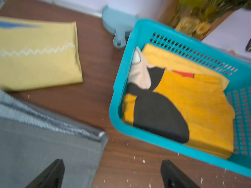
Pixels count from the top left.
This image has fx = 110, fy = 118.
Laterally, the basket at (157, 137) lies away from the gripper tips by seven centimetres right.
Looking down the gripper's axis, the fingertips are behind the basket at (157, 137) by six centimetres.
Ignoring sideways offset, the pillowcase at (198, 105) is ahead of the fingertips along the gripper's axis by eighteen centimetres.
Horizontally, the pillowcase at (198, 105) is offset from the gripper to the right.
